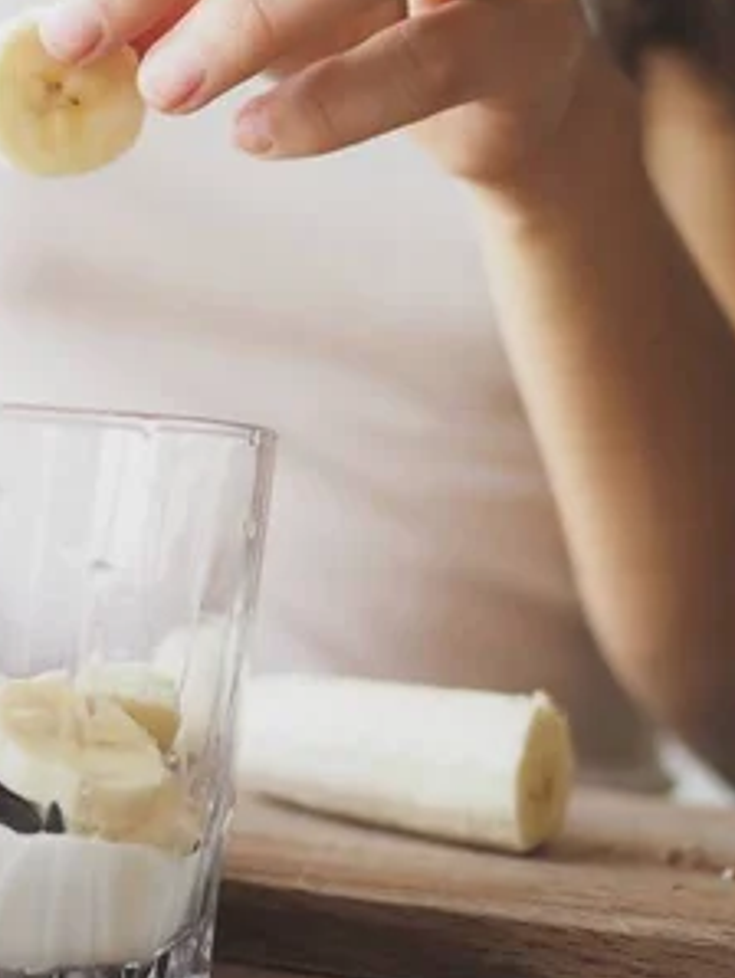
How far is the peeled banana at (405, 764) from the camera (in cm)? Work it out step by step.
Endpoints: (236, 749), (573, 777)
Actual size ~ 9.8 cm
Size in the image = sqrt((573 - 236)**2 + (777 - 749)**2) = 338 px
Focal length ~ 1880 px
Depth = focal length * actual size / size in the image = 1880 * 9.8 / 338 = 54.5 cm
